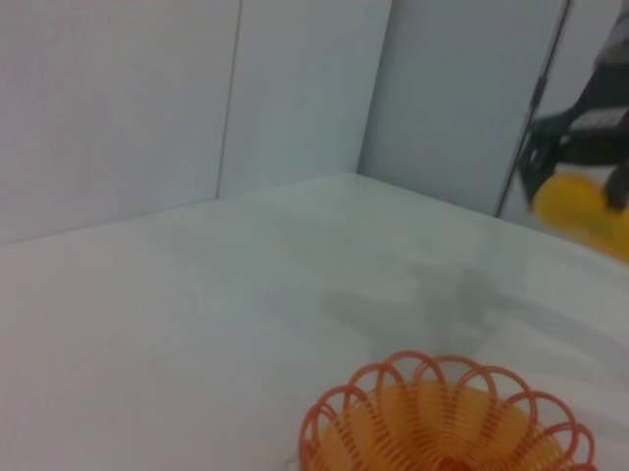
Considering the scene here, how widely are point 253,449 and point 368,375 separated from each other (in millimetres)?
117

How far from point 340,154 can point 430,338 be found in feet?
1.812

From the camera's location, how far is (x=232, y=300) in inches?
19.86

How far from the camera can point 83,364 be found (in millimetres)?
384

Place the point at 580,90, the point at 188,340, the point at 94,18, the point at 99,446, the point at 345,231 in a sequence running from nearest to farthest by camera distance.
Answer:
the point at 99,446 → the point at 188,340 → the point at 94,18 → the point at 345,231 → the point at 580,90

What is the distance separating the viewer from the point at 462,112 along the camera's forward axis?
979 millimetres

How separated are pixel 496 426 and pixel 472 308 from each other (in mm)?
256

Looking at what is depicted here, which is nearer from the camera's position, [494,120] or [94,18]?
[94,18]

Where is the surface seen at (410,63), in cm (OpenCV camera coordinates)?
(17.2, -29.4, 100.9)

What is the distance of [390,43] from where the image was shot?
102.0cm

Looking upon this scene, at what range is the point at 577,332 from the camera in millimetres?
577

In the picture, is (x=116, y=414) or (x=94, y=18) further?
(x=94, y=18)

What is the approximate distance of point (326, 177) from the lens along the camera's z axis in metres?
0.990

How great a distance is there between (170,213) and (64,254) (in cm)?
16.4

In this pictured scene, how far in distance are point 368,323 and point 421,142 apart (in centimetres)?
58.4

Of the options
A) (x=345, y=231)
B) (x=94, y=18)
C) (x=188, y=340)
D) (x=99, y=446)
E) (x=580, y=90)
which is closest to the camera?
(x=99, y=446)

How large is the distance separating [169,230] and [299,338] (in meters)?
0.232

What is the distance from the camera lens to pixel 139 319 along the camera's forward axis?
1.473 ft

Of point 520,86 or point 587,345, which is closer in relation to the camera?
point 587,345

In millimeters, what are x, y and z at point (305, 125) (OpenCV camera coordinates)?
(-4, -167, 880)

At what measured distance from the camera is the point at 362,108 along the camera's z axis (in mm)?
1023

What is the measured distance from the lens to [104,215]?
0.605m

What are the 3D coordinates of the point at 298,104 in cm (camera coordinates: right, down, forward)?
(-1.4, -18.9, 84.6)
